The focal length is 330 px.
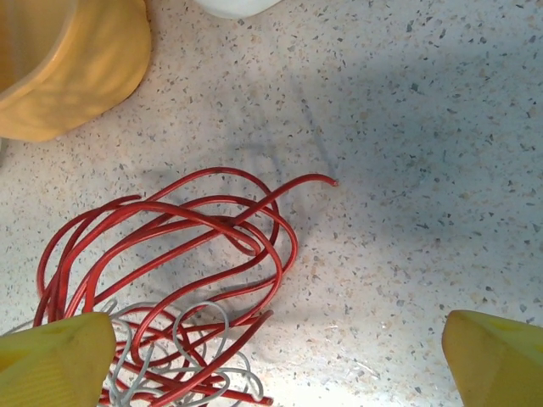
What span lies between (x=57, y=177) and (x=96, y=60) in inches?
4.53

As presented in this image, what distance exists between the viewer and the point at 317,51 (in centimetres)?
18.2

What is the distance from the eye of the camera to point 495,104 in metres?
0.149

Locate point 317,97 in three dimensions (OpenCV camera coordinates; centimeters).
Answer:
(2.4, -5.9, 18.0)

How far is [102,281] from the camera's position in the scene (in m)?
0.228

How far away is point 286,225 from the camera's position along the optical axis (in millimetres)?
168

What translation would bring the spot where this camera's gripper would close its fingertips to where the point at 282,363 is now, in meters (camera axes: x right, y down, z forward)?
(0.004, 0.049, 0.084)

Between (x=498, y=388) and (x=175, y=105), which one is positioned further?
(x=175, y=105)

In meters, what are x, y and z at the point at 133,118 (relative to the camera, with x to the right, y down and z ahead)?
(-0.096, -0.061, 0.228)

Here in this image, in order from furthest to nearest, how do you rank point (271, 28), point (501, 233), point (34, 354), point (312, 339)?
point (271, 28) → point (312, 339) → point (501, 233) → point (34, 354)

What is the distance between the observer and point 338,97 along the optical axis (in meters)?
0.176

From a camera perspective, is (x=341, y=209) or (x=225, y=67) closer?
(x=341, y=209)

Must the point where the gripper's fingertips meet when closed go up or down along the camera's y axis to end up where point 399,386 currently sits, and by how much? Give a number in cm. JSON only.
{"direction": "down", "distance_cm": 5.0}

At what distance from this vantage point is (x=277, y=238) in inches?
7.21

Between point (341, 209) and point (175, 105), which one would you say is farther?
point (175, 105)

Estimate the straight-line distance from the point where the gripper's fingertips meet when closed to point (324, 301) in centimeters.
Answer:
8.3

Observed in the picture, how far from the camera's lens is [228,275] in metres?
0.177

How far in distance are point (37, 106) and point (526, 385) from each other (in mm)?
243

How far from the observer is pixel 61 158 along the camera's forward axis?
9.91 inches

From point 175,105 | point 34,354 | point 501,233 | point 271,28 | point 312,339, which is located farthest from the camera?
point 175,105

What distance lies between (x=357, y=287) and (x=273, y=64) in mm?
132

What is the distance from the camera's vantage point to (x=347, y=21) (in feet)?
0.582

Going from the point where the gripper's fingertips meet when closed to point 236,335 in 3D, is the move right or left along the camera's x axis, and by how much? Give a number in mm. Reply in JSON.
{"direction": "left", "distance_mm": 22}

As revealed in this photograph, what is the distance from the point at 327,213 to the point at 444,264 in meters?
0.060

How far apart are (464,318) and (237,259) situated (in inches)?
5.01

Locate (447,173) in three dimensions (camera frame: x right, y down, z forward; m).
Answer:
(0.082, -0.016, 0.155)
